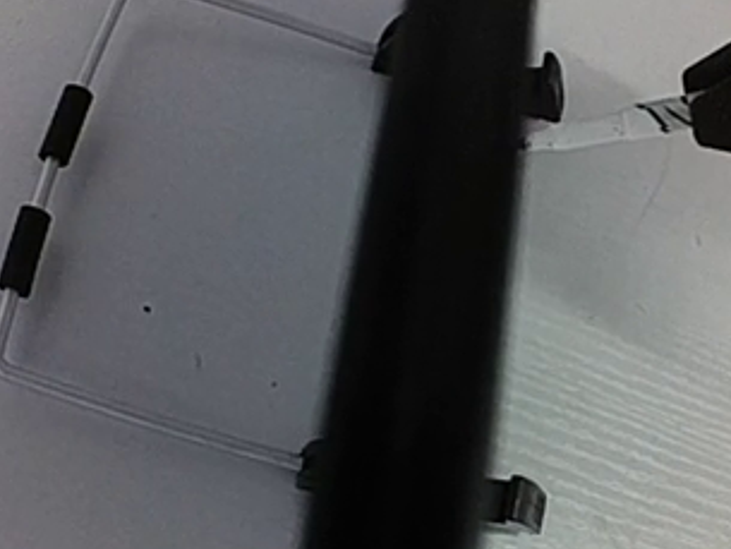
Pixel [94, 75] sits 0.281 meters from the camera.
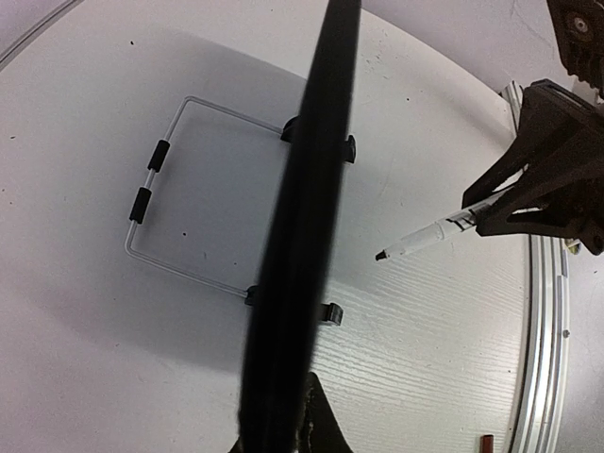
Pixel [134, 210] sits 0.231 meters from the camera.
